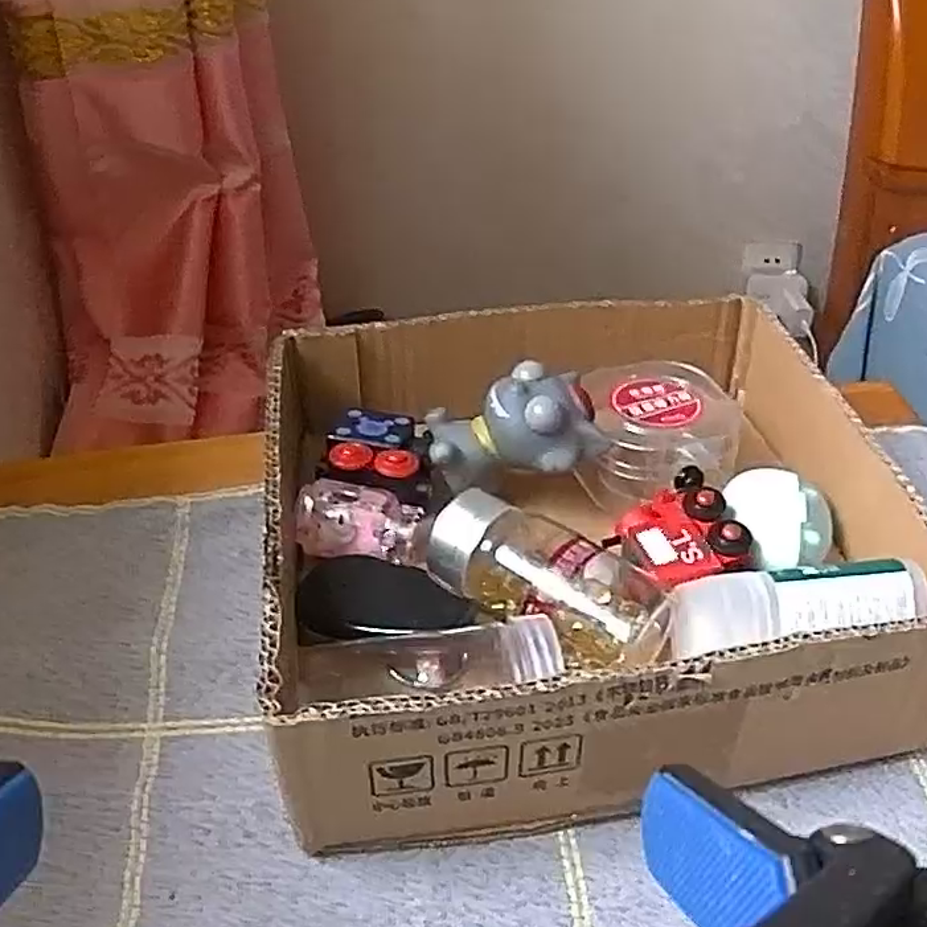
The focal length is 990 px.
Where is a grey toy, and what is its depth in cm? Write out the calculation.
Position in the image: (534, 421)
Edges: (441, 473), (583, 395)
Apparent size = √((583 − 441)² + (473 − 395)²) = 162 px
Actual size ≈ 7.2 cm
Depth = focal length × actual size / apparent size = 990 × 7.2 / 162 = 44.0 cm
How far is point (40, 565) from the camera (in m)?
0.467
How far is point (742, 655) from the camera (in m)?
0.287
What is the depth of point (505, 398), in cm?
41.9
